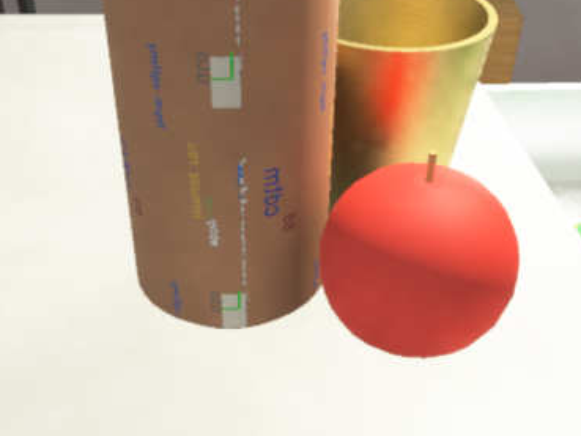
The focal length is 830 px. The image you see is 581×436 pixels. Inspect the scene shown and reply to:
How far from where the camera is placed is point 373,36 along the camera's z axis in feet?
1.161

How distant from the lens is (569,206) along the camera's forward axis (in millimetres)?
555

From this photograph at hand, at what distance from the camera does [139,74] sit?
0.778 feet

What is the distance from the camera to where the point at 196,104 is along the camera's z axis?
0.234m

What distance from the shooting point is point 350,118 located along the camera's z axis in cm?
30.1

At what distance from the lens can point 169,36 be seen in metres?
0.225

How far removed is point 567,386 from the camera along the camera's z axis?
0.266 metres

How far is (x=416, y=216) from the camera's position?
0.244m

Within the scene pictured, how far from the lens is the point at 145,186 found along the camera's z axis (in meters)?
0.260

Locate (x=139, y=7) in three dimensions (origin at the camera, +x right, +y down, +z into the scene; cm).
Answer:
(-3.9, -5.5, 22.5)
